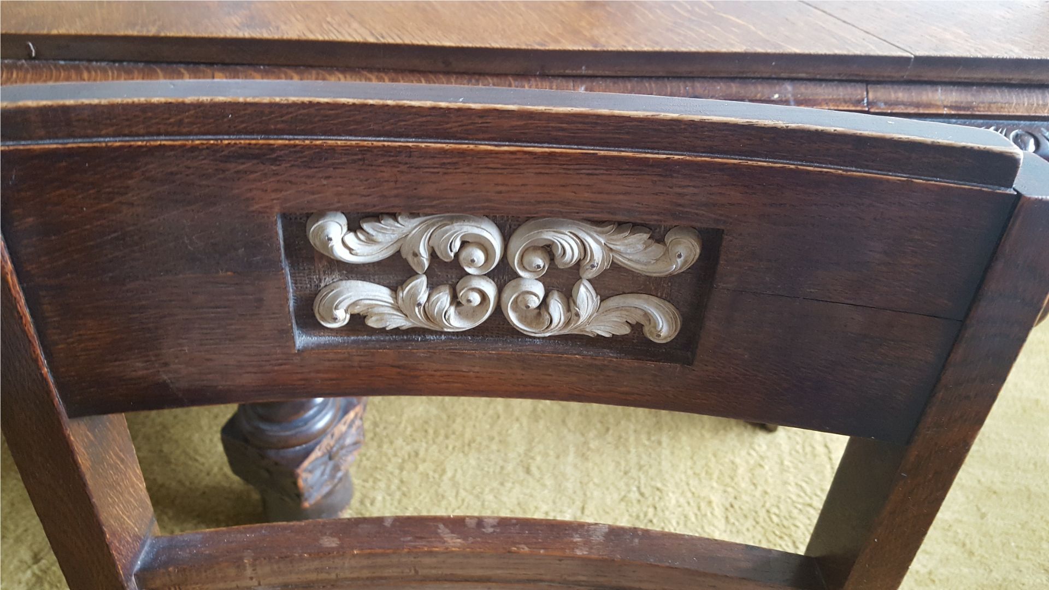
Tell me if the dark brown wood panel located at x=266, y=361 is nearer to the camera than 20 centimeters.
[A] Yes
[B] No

B

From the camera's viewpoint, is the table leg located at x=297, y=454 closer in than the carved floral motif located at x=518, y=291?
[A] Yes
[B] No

B

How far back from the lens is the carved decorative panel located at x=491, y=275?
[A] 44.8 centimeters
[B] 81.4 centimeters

A

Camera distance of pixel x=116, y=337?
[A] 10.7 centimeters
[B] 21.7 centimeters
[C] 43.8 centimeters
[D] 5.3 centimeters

C

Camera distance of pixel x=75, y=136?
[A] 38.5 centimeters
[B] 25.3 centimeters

A

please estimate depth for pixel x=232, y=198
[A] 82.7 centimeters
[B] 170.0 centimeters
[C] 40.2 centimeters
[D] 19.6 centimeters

C

